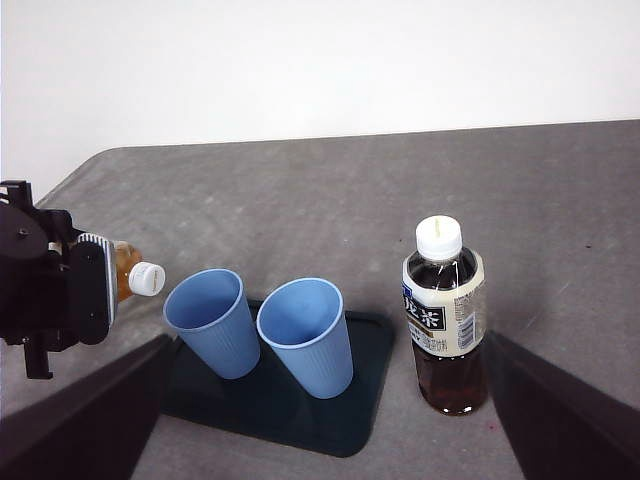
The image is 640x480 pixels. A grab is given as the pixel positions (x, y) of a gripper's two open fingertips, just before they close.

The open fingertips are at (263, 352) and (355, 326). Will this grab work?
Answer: Yes

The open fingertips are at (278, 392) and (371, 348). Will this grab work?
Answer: No

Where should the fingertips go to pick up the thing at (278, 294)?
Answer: [[263, 348], [349, 309]]

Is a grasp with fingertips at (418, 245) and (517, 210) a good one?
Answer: No

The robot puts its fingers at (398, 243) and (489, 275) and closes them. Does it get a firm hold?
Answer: Yes

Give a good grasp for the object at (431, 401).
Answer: [[394, 286], [500, 248]]

